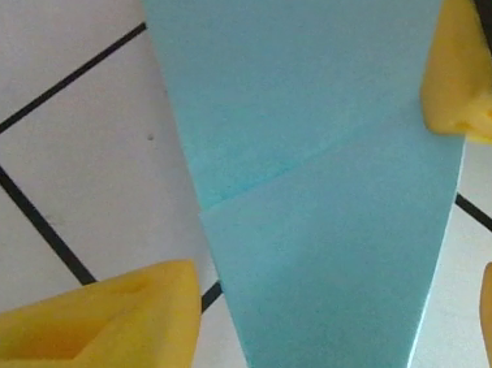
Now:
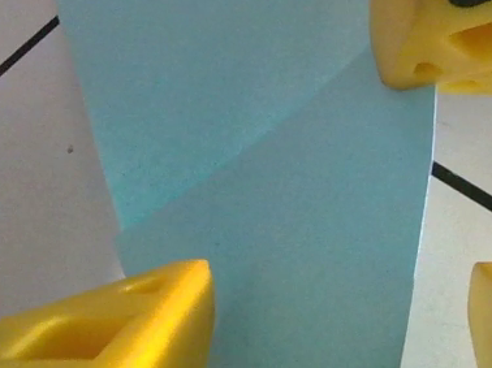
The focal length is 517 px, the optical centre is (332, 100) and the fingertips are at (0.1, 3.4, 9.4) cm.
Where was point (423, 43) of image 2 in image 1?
[468, 112]
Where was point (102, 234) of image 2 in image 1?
[181, 212]
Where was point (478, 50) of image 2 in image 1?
out of view
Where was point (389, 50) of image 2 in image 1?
[438, 108]
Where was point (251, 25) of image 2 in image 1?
[317, 61]
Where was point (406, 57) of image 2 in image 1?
[451, 116]
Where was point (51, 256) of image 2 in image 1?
[135, 224]
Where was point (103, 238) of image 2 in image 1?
[182, 215]
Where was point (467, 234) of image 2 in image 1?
[471, 247]
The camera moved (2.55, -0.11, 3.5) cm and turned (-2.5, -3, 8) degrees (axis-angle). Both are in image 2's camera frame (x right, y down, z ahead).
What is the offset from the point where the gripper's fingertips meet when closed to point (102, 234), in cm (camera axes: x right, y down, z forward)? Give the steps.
Same point in image 1: (181, 212)
Lens distortion: small
Without the rotation = (181, 212) rotated by (2.5, 3, -8) degrees = (226, 205)
Shift in x = 226 − 102 = 124 px
Pixels from centre = 226 − 332 = -106 px
Depth = (focal length × move right − pixels from centre × move ahead) / shift = (517 × 2.55 − (-106) × 3.5) / 124 = (1318.35 − (-371)) / 124 = 1689.35 / 124 = 13.6 cm
Right of the camera = (x − centre x) × depth / focal length = (102 − 332) × 13.6 / 517 = -6.1 cm
Down from the camera = (y − centre y) × depth / focal length = (234 − 100) × 13.6 / 517 = 3.5 cm
Offset = (right, down, depth) − fingertips = (-6.1, 3.5, 13.6) − (0.1, 3.4, 9.4) = (-6.2, 0.1, 4.2) cm
Is that point where the fingertips would close? no
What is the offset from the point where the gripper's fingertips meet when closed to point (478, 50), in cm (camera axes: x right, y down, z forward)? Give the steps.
Same point in image 1: out of view, so can't triangulate
Depth ≈ 7.9 cm
Right of the camera = (x − centre x) × depth / focal length = (478 − 332) × 7.9 / 517 = 2.2 cm
Down from the camera = (y − centre y) × depth / focal length = (50 − 100) × 7.9 / 517 = -0.8 cm
Offset = (right, down, depth) − fingertips = (2.2, -0.8, 7.9) − (0.1, 3.4, 9.4) = (2.1, -4.2, -1.5) cm
Is that point where the fingertips would close? no
